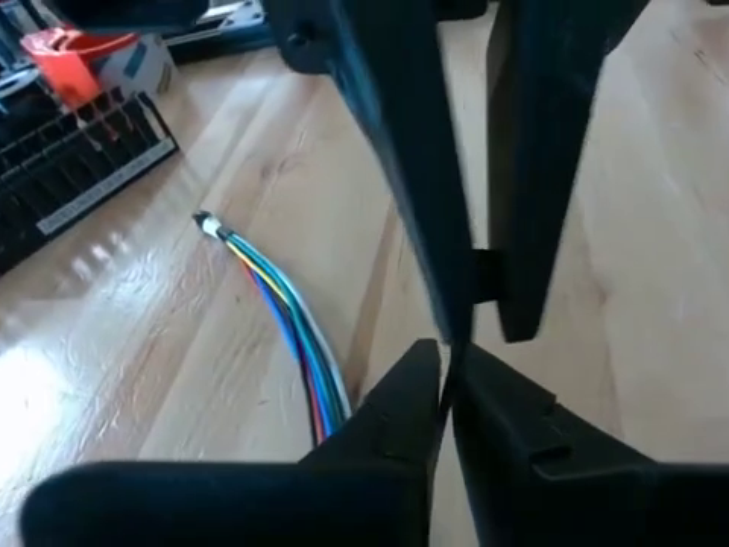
<question>Is the surface at x=621, y=240 nearer to the point the photo was taken from than the surface at x=678, y=35?
(A) No
(B) Yes</question>
<answer>(B) Yes</answer>
<question>In this picture, how far from the camera is the surface at x=231, y=239?
(A) 16.7 cm
(B) 27.3 cm
(C) 44.4 cm</question>
<answer>(B) 27.3 cm</answer>
<question>Find the distance between the surface at x=219, y=149 and the camera.
(A) 36.4 cm
(B) 68.4 cm</question>
<answer>(A) 36.4 cm</answer>
<question>Please compare the surface at x=46, y=108 and the surface at x=301, y=373 and say which is nearer to the camera.
(A) the surface at x=46, y=108
(B) the surface at x=301, y=373</question>
<answer>(B) the surface at x=301, y=373</answer>
<question>Give the depth of the surface at x=441, y=496 relative to the camera.
(A) 28.1 cm
(B) 15.1 cm
(C) 8.2 cm
(D) 4.4 cm</question>
<answer>(B) 15.1 cm</answer>
